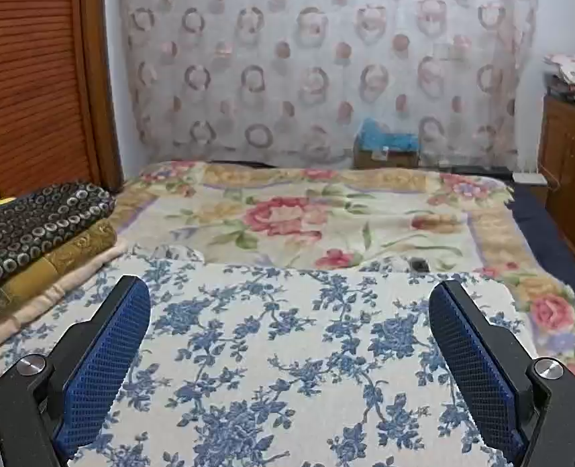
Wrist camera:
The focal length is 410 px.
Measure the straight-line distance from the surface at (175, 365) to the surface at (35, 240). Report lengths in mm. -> 229
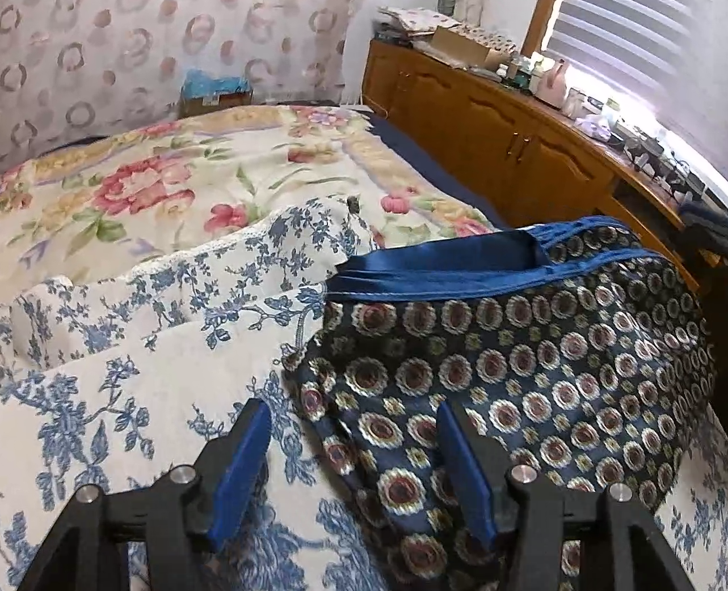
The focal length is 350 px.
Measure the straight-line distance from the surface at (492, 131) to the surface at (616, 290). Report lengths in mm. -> 1318
